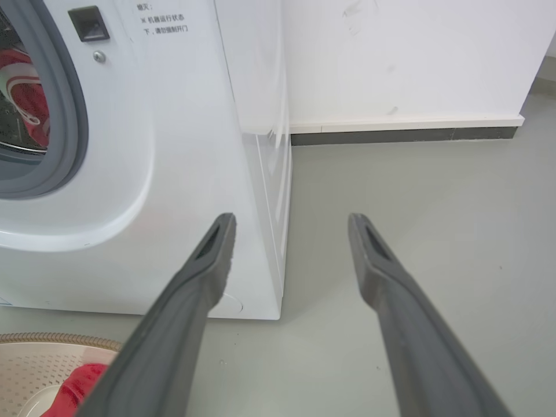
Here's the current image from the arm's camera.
**Question:** I need the depth offset of point column 554, row 74 relative to point column 473, row 251, please. I need it in inches. Answer in a sentence.
**Answer:** Compared with point column 473, row 251, point column 554, row 74 is farther from the lens by 15.5 inches.

**Question:** Point column 119, row 216 or the dark skirting board near column 403, row 134: which one is farther away from the camera? Answer in a sentence.
**Answer:** Of the two, point column 119, row 216 and the dark skirting board near column 403, row 134, the farther is the dark skirting board near column 403, row 134.

**Question:** Seen from the camera, which is farther off, point column 277, row 99 or point column 467, row 196? Answer in a sentence.
**Answer:** As for point column 277, row 99 and point column 467, row 196, the farther away is point column 467, row 196.

**Question:** What's the camera depth reading for point column 180, row 303 (inches)? Answer in a sentence.
**Answer:** Measured from the camera, point column 180, row 303 is 2.9 inches away.

**Question:** I'm wondering how far the dark skirting board near column 403, row 134 is from point column 467, row 196. I need it in inches. Answer in a sentence.
**Answer:** A straight line from point column 467, row 196 to the dark skirting board near column 403, row 134 would be 10.6 inches long.

**Question:** Compute the depth of point column 80, row 305 in camera coordinates. I need it in inches. Answer in a sentence.
**Answer:** The z-distance from the camera to point column 80, row 305 is 20.4 inches.

